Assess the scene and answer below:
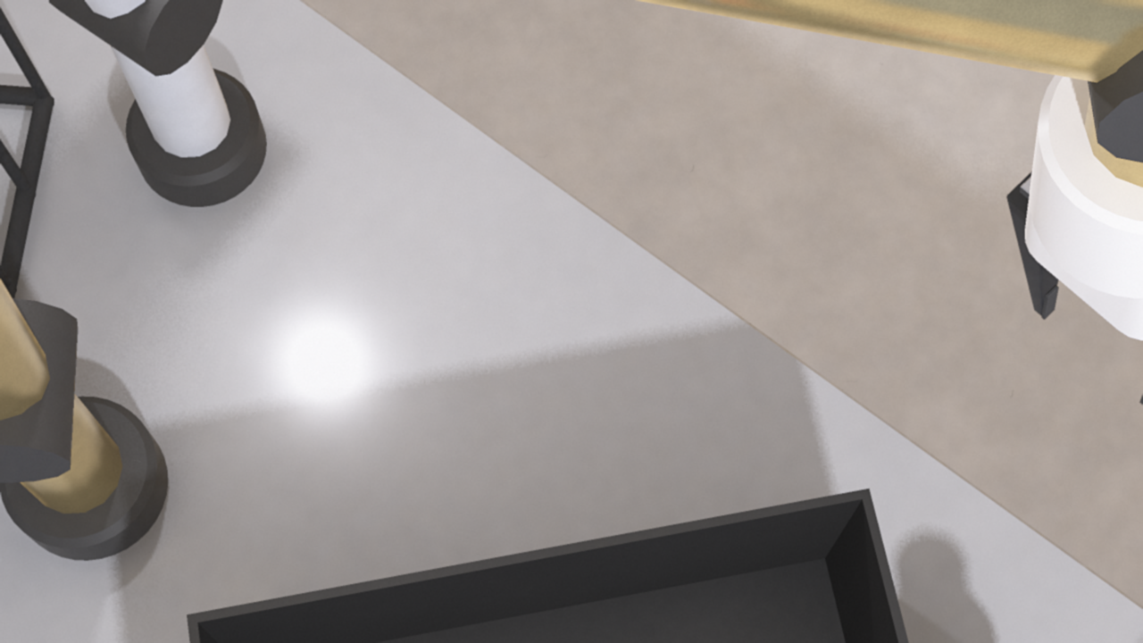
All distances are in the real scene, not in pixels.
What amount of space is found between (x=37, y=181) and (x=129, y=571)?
0.22 meters

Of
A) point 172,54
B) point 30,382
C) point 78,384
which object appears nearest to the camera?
point 30,382

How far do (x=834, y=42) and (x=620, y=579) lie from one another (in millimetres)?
1004

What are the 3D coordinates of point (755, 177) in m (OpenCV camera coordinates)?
(0.174, -0.136, 1.688)

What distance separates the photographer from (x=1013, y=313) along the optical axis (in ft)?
5.39

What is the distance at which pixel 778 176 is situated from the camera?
1.69 m

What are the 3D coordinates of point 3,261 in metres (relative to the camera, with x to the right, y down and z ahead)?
(-0.297, -0.032, 0.935)

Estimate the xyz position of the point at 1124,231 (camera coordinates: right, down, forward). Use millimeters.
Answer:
(171, -28, 554)

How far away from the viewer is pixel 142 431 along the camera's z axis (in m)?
0.88

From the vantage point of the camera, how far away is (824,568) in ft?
2.92

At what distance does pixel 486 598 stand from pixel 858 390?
0.84 m

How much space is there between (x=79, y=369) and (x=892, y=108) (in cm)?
99.5

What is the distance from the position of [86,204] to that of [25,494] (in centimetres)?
17.3

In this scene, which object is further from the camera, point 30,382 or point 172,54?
point 172,54

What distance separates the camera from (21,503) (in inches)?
34.07

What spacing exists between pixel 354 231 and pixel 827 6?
54.6 centimetres

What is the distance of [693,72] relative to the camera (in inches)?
67.94

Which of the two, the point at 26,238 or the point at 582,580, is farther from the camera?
the point at 26,238

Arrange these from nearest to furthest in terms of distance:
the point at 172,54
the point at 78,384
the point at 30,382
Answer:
the point at 30,382 < the point at 172,54 < the point at 78,384

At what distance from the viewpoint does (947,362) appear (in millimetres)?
1625

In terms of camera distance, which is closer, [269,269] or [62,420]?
[62,420]

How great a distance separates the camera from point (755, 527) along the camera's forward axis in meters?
0.79

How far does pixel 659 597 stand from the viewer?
88.4 cm
